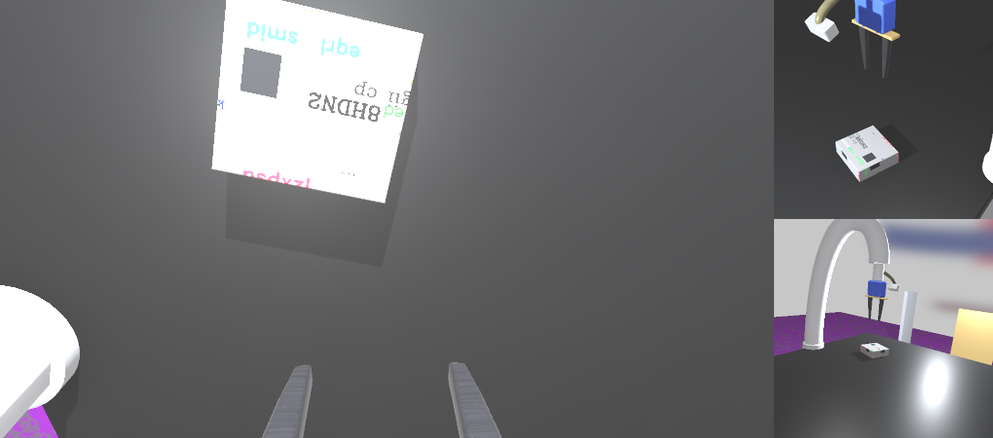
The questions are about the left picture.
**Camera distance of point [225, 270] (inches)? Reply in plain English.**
From the viewpoint of this photo, point [225, 270] is 12.5 in away.

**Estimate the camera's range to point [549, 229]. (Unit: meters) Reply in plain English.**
In camera coordinates, point [549, 229] has a depth of 0.311 m.

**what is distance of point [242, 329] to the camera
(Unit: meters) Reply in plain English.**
From where the picture was taken, point [242, 329] is about 0.336 m away.

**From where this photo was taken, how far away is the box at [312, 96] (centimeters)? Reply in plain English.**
The box at [312, 96] is at a depth of 24.7 cm.

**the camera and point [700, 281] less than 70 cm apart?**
yes

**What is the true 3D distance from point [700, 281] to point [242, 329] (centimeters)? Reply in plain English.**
Measured in 3D, the distance from point [700, 281] to point [242, 329] is 31.2 cm.

